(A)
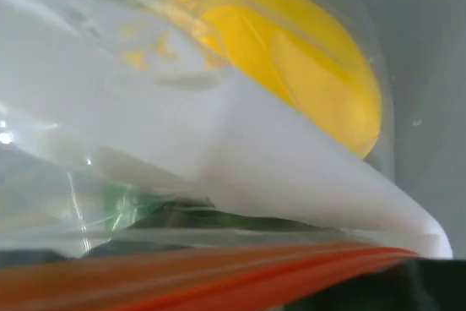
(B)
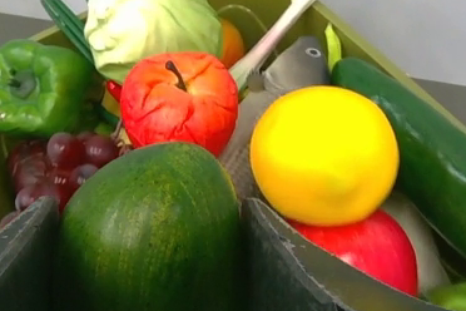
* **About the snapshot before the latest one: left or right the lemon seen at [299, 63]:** right
